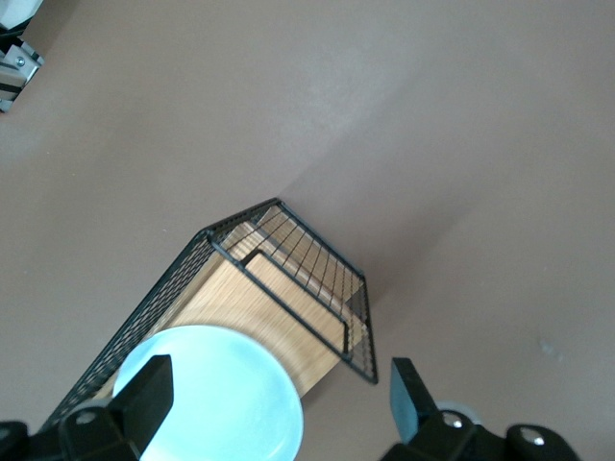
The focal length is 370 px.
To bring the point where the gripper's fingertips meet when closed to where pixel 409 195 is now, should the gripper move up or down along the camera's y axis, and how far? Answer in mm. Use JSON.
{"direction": "up", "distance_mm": 106}

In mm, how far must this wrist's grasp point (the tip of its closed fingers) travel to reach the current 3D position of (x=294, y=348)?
192

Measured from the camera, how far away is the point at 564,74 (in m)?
0.421

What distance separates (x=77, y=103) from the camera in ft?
1.594

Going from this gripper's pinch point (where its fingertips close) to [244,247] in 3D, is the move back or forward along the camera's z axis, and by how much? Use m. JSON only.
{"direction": "forward", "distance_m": 0.164}

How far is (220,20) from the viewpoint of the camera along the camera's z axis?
1.472ft

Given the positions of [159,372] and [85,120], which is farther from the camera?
[85,120]

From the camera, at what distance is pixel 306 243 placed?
434 mm

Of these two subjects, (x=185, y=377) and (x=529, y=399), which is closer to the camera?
(x=185, y=377)

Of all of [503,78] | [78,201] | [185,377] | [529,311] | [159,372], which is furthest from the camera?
[78,201]

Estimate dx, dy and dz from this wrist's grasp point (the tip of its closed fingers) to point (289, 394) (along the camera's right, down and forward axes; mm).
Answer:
(-8, 90, 177)

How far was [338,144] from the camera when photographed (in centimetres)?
46.2

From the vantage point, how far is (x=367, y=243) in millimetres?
482

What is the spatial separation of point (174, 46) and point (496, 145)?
413 millimetres

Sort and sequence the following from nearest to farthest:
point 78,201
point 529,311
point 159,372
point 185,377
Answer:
point 159,372 → point 185,377 → point 529,311 → point 78,201

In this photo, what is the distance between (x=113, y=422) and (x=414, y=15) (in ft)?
1.561

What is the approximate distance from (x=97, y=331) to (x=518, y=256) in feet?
1.956

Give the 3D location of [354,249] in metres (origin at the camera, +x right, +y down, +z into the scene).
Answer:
(0.057, 0.022, 0.485)

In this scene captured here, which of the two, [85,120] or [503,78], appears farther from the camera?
[85,120]

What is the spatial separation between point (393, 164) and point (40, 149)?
47.4 centimetres

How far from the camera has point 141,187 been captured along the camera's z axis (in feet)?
1.637

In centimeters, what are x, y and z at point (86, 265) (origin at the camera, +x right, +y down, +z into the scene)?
(-32.1, 4.8, 52.9)

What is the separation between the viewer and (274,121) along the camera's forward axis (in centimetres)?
46.5

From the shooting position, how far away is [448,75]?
0.434 meters

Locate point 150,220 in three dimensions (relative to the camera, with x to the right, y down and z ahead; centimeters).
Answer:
(-21.8, -1.6, 50.6)

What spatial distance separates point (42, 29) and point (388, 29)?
0.436 meters

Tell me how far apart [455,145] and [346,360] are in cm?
31.6
